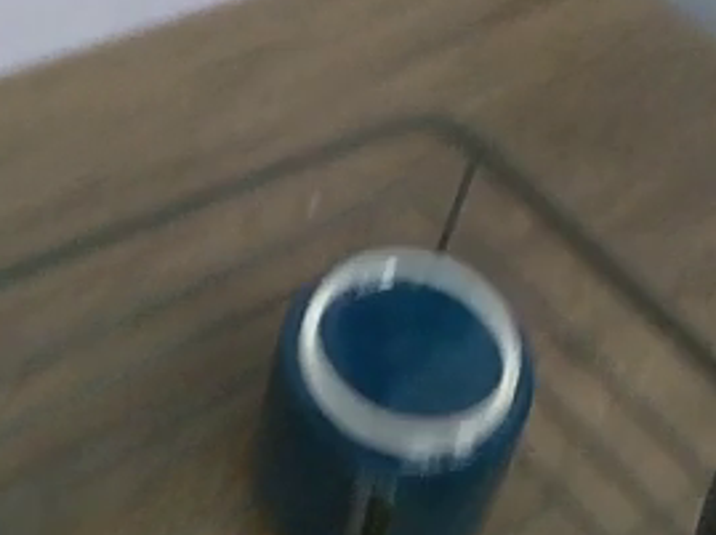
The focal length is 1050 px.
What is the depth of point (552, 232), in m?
0.523
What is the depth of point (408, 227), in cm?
52.1
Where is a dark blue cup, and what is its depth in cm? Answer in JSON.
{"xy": [397, 400], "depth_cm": 32.3}
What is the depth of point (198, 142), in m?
0.556
